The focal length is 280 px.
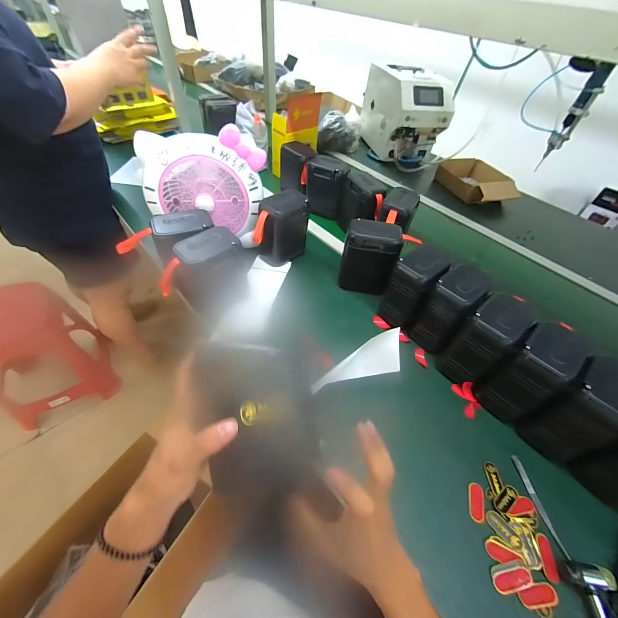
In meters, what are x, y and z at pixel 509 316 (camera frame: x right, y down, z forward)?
(0.320, 0.012, 0.448)

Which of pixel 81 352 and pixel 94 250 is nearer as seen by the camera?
pixel 94 250

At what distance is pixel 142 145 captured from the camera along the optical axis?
1.858 ft

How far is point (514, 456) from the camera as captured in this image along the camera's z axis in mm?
452

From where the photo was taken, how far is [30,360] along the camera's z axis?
3.362 feet

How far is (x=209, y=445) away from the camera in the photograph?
24.9cm

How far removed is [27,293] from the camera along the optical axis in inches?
38.42

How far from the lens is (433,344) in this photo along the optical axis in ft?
1.750

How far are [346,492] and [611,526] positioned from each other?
0.445 meters

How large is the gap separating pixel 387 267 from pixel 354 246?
83mm

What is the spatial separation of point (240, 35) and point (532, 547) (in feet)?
8.046

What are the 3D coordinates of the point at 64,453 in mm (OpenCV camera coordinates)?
(-957, 565, 1097)

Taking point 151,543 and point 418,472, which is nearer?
point 151,543

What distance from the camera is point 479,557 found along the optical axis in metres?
0.371

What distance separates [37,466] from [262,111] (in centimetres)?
183.0

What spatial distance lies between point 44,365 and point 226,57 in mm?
2035

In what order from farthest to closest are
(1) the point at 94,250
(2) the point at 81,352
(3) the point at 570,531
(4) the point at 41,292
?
(2) the point at 81,352 > (4) the point at 41,292 > (1) the point at 94,250 > (3) the point at 570,531

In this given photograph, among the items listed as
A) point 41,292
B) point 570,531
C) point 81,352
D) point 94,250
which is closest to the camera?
point 570,531

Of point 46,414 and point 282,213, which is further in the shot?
point 46,414

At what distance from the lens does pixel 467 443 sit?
46.4 cm

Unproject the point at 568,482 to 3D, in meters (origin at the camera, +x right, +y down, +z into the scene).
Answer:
(0.401, 0.268, 0.434)

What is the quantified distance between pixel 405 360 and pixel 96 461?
1302mm

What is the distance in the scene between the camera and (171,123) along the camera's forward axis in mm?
1216
